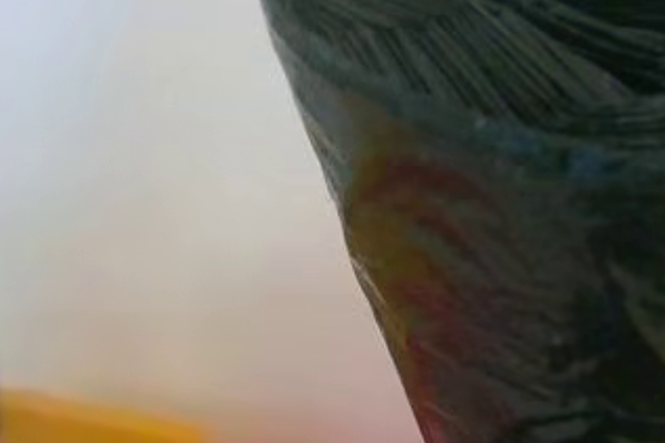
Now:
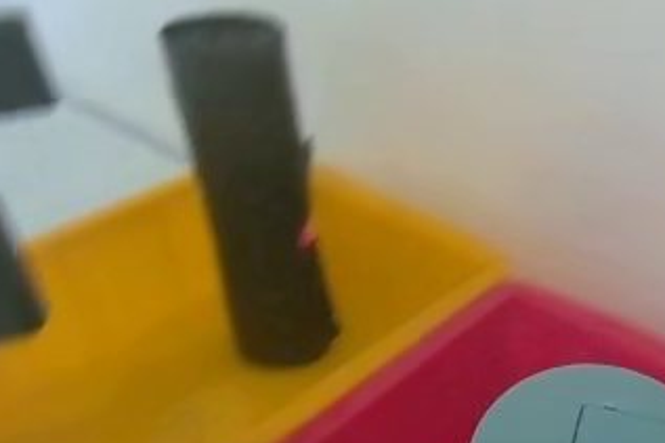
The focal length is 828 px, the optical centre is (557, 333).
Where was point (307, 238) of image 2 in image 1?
out of view
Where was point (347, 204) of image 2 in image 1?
[33, 416]
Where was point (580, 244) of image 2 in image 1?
[280, 408]
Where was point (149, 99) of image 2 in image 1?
out of view
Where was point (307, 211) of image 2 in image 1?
out of view
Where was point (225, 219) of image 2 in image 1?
out of view
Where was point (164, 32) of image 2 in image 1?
out of view
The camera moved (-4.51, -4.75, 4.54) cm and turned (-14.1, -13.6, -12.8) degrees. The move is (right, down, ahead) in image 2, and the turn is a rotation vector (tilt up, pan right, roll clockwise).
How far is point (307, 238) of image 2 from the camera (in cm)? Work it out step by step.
Same point in image 1: out of view, so can't triangulate
Depth by eye ≈ 37.0 cm
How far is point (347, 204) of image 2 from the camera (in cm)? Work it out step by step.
Same point in image 1: (33, 416)
Lens distortion: too large to triangulate
Depth by eye ≈ 41.1 cm
